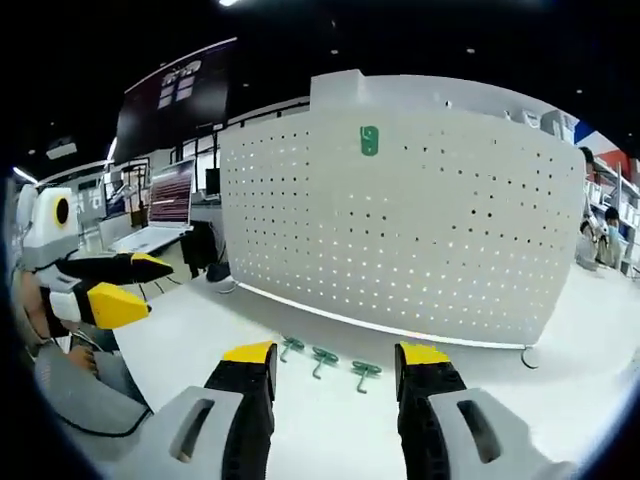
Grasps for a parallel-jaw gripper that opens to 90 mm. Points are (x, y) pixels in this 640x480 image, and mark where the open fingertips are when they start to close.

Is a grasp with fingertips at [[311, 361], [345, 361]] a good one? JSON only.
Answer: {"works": true}

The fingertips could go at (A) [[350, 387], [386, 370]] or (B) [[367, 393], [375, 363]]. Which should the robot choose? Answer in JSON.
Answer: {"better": "B", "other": "slips"}

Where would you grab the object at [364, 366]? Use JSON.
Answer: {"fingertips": [[343, 366], [388, 375]]}

